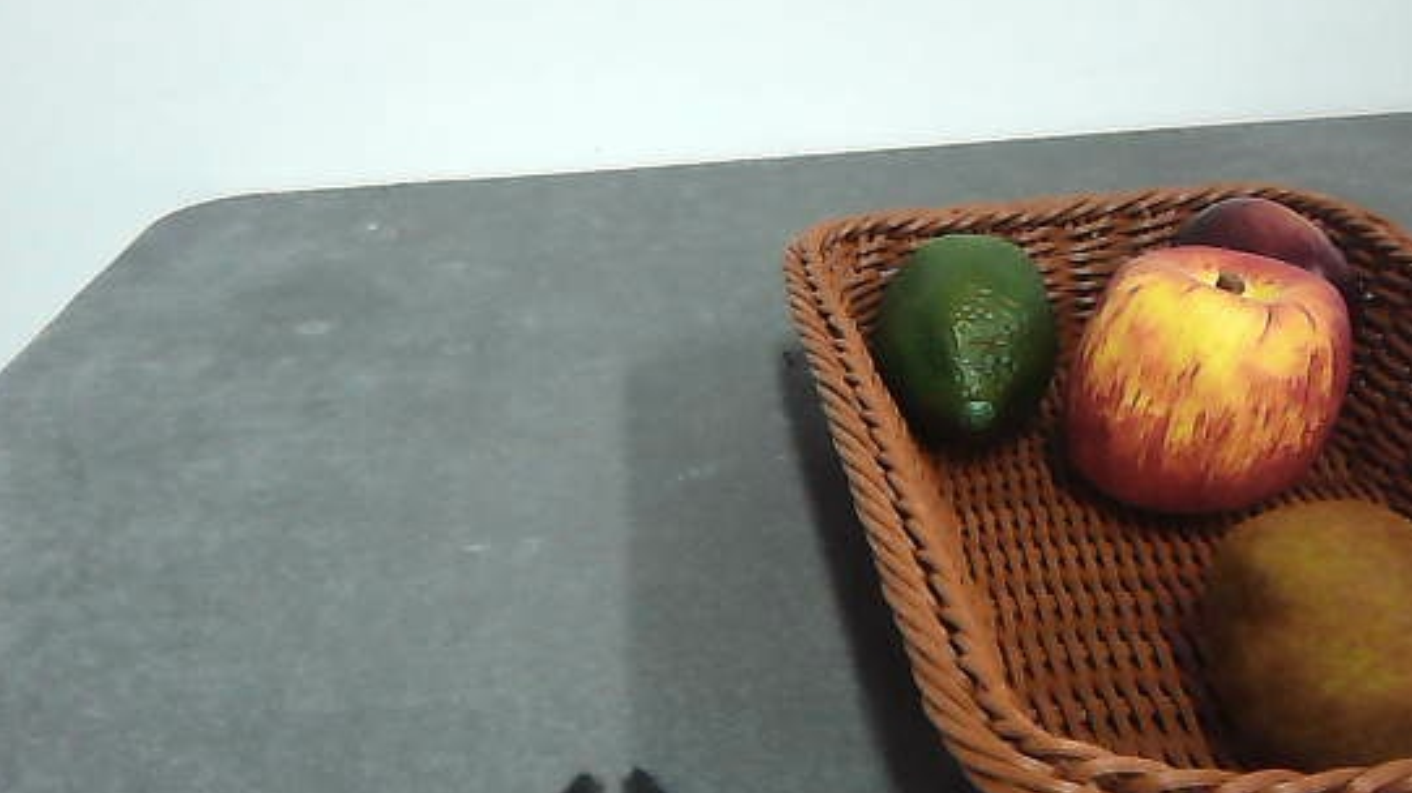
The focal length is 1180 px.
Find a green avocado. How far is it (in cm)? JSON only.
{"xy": [966, 329], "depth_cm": 35.3}
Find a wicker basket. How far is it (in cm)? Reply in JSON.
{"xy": [961, 653], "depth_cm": 22.7}
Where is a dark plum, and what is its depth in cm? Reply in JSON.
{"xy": [1272, 225], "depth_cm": 36.5}
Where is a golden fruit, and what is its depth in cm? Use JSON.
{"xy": [1327, 635], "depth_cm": 23.8}
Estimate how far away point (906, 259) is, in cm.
39.0
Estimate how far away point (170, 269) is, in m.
0.62
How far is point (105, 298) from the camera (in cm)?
58.5
